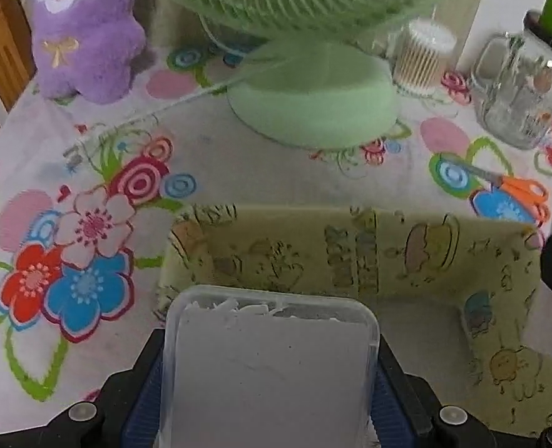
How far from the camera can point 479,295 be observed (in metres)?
0.218

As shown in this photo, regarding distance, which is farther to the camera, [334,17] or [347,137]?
[347,137]

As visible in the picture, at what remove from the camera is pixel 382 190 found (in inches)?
12.37

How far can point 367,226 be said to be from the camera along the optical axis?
18.3cm

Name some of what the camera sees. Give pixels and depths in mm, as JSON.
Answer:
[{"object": "yellow-green fabric bin", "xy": [348, 252], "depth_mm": 196}, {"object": "translucent plastic case", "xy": [263, 421], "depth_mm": 90}, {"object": "purple plush toy", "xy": [85, 8], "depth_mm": 289}]

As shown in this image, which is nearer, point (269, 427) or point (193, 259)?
point (269, 427)

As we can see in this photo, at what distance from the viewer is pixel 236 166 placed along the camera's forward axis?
32.3cm

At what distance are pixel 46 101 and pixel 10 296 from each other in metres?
0.243

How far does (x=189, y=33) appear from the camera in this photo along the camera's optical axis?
42.1 cm

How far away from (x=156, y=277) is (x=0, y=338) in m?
0.135

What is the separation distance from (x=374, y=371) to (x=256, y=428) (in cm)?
3.4

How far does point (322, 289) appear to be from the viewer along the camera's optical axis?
22.4 cm

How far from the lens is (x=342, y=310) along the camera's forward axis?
0.098m

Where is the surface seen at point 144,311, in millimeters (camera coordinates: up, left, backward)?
(-60, 90, -248)

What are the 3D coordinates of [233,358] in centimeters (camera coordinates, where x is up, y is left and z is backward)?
(-3.4, 1.1, -9.3)

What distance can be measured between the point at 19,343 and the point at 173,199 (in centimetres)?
16.8

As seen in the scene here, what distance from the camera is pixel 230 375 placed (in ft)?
0.301
